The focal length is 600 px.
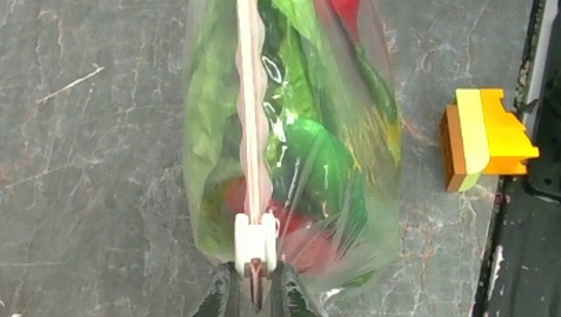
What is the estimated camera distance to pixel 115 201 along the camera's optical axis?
49.4cm

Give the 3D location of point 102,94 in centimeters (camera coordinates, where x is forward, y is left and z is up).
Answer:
(55.0, 16.4, 5.8)

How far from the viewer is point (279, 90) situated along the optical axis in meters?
0.174

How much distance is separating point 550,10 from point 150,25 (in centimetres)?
38.2

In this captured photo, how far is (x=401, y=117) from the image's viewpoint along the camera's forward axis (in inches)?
20.75

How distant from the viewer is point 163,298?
45.1 cm

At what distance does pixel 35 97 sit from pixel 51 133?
0.147ft

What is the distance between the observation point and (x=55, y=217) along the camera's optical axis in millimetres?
488

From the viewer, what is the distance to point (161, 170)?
507 mm

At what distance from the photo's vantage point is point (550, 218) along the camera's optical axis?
1.555 ft

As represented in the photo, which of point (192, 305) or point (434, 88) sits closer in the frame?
point (192, 305)

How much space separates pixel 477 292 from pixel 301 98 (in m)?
0.333

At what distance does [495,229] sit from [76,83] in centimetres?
39.2

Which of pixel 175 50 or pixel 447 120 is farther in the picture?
pixel 175 50

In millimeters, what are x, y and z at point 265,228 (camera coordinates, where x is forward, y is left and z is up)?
(141, 4, -17)

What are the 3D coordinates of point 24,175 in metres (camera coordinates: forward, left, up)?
(0.509, 0.223, -0.015)

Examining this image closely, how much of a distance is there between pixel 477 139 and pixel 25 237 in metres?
0.373

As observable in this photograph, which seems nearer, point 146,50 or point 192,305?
point 192,305

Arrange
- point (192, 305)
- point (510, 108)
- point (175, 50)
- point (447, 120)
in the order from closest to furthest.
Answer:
point (192, 305) → point (447, 120) → point (510, 108) → point (175, 50)

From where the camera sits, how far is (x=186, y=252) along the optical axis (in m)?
0.469

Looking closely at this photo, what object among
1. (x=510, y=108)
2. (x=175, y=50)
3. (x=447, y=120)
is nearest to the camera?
(x=447, y=120)

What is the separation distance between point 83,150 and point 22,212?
0.241ft

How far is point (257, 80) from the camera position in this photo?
16.5cm
